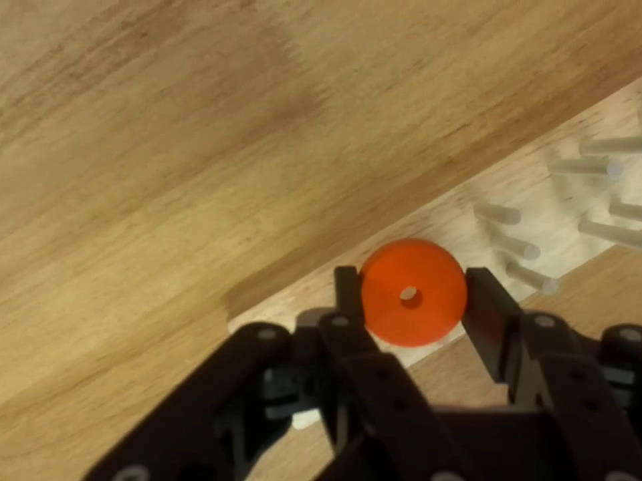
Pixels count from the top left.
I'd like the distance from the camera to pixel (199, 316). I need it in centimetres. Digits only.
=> 20
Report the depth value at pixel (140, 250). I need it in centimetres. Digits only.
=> 19
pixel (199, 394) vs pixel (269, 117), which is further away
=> pixel (269, 117)
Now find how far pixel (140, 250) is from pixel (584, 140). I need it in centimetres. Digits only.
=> 18
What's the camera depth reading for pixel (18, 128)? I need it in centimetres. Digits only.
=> 18
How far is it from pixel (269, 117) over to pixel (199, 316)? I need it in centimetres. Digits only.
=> 8
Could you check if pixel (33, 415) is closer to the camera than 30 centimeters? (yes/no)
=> Yes
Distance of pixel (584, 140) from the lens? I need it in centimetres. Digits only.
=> 19
